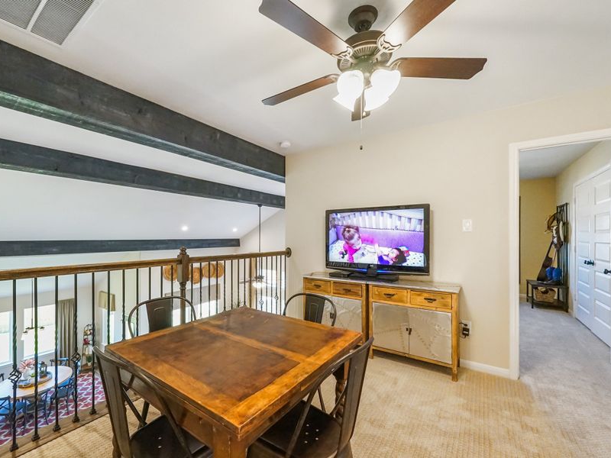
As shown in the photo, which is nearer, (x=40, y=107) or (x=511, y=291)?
(x=40, y=107)

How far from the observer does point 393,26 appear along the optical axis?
4.20 ft

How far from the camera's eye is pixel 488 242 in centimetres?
290

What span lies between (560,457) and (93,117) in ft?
12.3

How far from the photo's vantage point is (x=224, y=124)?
9.69ft

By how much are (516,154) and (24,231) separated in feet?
24.4

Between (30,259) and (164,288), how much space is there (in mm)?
3058

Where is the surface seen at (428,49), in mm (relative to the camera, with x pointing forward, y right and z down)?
(1887, 766, -1134)

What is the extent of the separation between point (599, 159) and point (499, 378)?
3156mm

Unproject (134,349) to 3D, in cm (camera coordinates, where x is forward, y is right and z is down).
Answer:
(141, -87, 61)

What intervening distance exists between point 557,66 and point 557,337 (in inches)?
130

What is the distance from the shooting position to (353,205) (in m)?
3.60

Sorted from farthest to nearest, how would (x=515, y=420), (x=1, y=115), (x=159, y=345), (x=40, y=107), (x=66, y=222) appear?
(x=66, y=222)
(x=1, y=115)
(x=515, y=420)
(x=40, y=107)
(x=159, y=345)

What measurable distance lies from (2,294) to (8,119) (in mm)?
6250

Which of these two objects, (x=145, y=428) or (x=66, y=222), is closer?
(x=145, y=428)

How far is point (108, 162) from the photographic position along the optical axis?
13.1 ft

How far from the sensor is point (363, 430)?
1.97 metres

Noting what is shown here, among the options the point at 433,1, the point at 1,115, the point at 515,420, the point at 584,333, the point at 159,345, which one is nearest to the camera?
the point at 433,1

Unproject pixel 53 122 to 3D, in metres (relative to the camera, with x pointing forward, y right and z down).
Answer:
(2.74, -2.56, -1.08)

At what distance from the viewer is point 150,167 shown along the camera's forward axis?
4485mm

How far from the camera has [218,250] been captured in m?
9.35

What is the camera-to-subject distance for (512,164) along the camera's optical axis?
2802mm

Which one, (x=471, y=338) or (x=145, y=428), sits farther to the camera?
(x=471, y=338)
